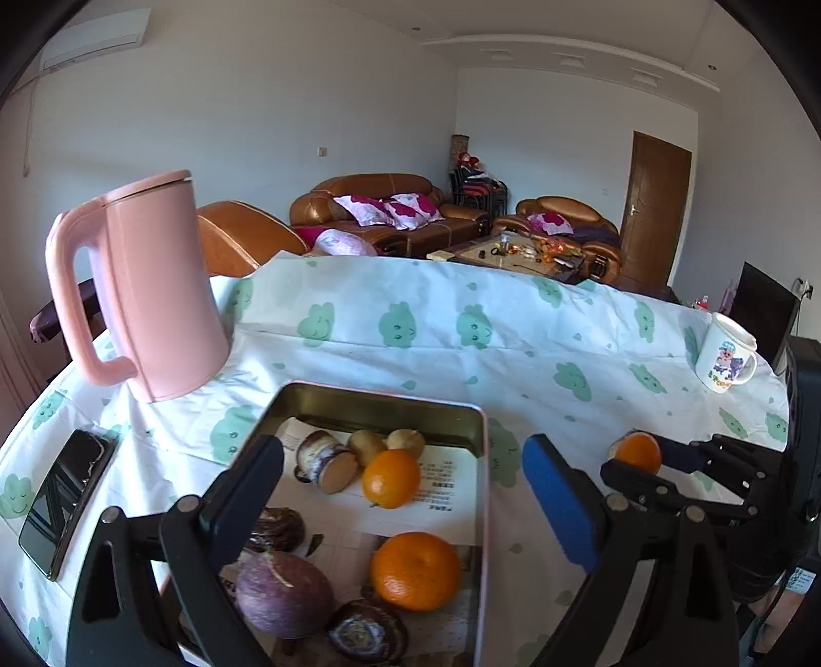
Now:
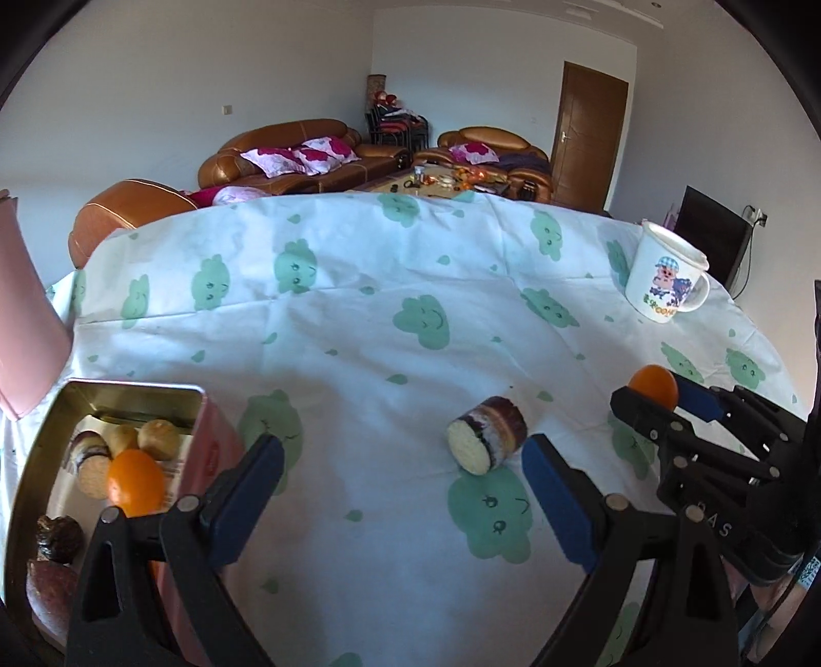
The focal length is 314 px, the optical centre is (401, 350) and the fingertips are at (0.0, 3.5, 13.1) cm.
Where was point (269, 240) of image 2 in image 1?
[451, 300]
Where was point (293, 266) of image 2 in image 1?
[472, 325]
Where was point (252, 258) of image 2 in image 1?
[436, 312]
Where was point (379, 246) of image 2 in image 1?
[535, 320]
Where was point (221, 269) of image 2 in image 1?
[407, 315]
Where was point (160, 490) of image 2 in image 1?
[415, 488]
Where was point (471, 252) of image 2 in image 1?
[596, 332]
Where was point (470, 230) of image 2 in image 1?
[596, 315]
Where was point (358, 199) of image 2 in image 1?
[517, 278]
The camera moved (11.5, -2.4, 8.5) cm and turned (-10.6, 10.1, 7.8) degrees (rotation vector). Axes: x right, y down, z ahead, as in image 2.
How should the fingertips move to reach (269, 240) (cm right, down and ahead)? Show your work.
Match in image 1: (451, 300)
Lens distortion: too large to triangulate
Depth by eye: about 28.1 cm
Right of the camera: about -13.2 cm
Down from the camera: about -11.0 cm
Offset = (right, down, depth) - fingertips = (-13.2, -11.0, 28.1) - (0.0, 3.5, 13.1) = (-13.2, -14.5, 15.0) cm
Between the fingers? no
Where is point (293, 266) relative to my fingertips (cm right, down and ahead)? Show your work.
Match in image 1: (472, 325)
Lens distortion: too large to triangulate
Depth by eye: about 28.2 cm
Right of the camera: about -10.4 cm
Down from the camera: about -8.2 cm
Offset = (right, down, depth) - fingertips = (-10.4, -8.2, 28.2) - (0.0, 3.5, 13.1) = (-10.4, -11.7, 15.1) cm
Between the fingers? no
